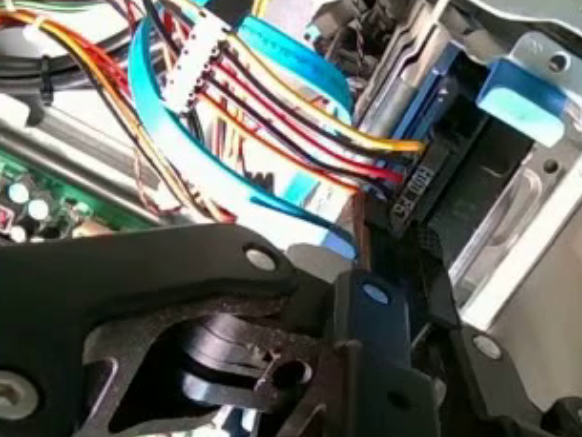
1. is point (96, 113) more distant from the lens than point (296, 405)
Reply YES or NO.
YES
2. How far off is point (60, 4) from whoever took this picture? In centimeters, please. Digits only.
29.8
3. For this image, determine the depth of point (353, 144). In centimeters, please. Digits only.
15.3
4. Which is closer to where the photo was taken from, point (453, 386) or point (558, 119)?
point (453, 386)
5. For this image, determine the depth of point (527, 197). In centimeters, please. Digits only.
15.8
